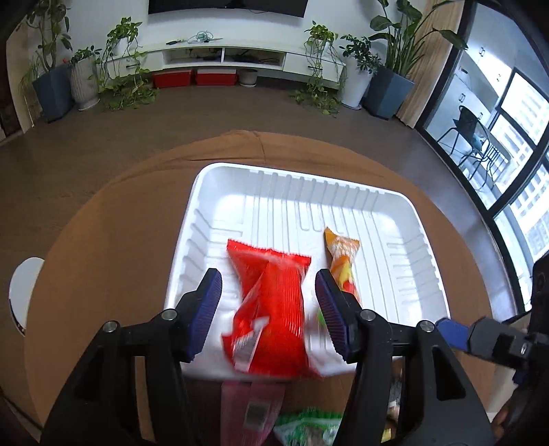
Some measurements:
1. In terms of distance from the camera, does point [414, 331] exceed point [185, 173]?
nope
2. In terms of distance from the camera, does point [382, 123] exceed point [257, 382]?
yep
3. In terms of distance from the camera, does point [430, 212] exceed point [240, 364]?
yep
